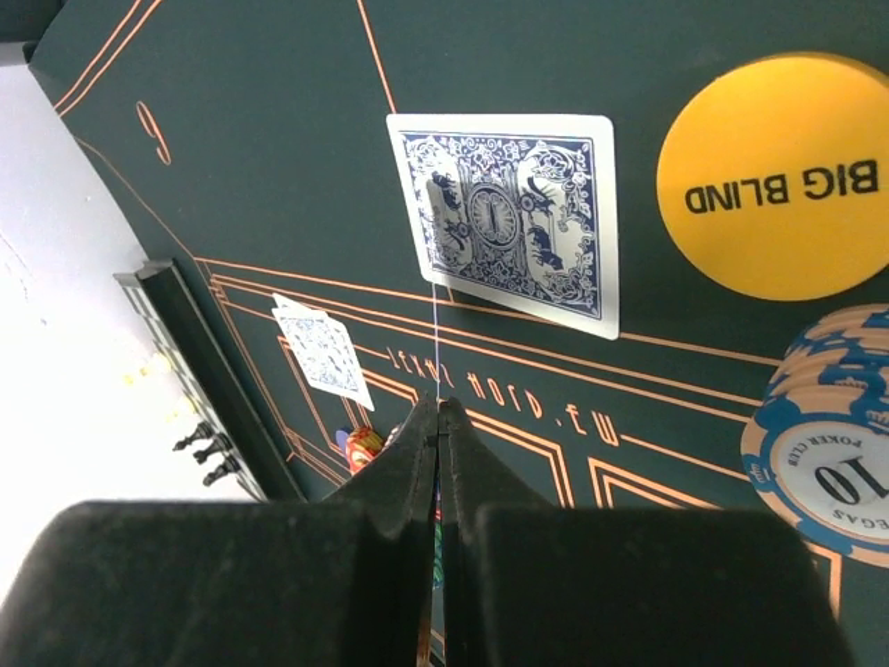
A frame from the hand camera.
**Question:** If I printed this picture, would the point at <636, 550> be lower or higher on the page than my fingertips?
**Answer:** lower

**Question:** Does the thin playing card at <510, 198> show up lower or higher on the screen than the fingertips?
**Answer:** higher

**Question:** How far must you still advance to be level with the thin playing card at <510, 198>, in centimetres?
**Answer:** approx. 5.5 cm

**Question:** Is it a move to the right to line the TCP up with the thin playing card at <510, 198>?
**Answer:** yep

